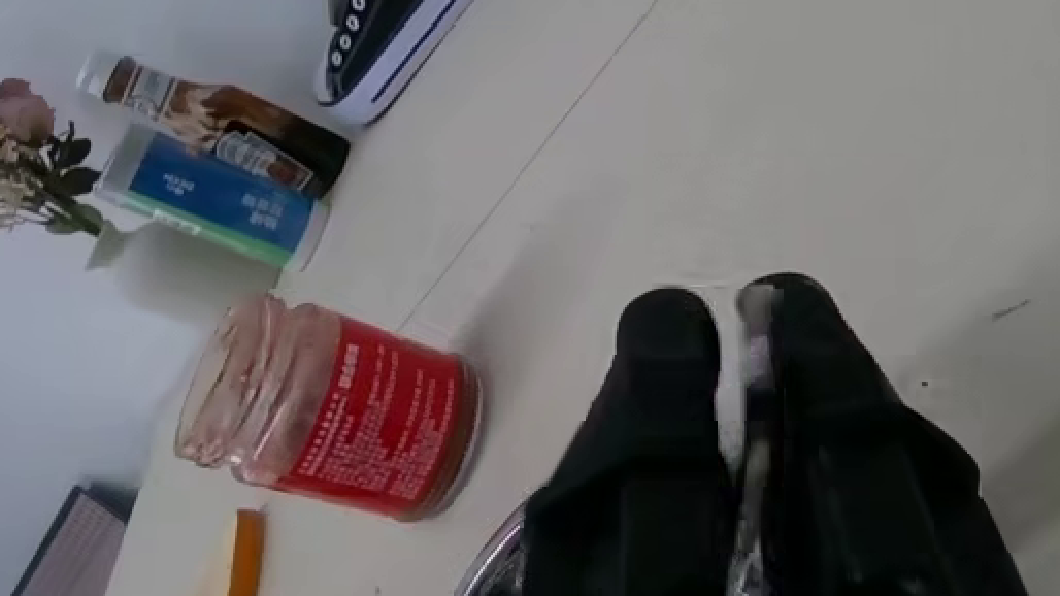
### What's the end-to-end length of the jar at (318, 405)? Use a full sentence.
Along its longest axis, the jar at (318, 405) measures 3.5 inches.

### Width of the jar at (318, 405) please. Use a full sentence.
To grasp the jar at (318, 405), the gripper must open about 2.1 inches.

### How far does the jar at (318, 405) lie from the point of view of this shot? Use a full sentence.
The photo places the jar at (318, 405) at a depth of 9.5 inches.

